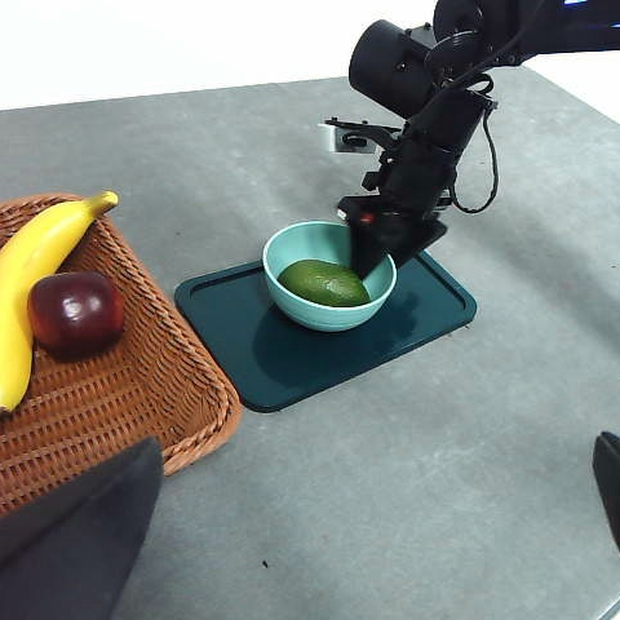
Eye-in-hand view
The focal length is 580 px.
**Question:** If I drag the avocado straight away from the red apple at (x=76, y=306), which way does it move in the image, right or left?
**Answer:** Right.

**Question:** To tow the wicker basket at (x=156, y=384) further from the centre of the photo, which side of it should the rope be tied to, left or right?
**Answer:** Left.

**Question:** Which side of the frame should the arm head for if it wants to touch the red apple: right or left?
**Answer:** Left.

